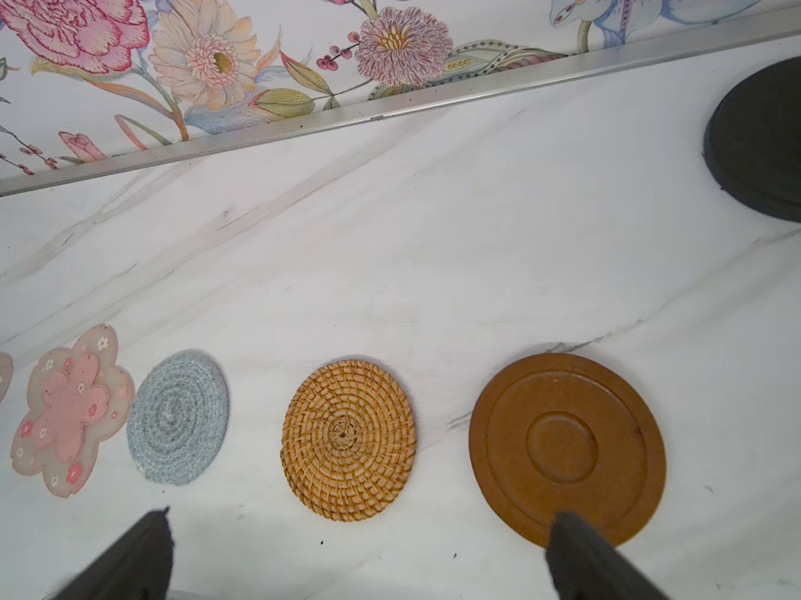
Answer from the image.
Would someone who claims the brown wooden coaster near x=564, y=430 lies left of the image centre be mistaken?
yes
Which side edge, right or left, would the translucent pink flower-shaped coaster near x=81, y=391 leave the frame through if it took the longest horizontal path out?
right
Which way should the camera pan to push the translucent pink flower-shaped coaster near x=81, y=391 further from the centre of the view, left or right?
right
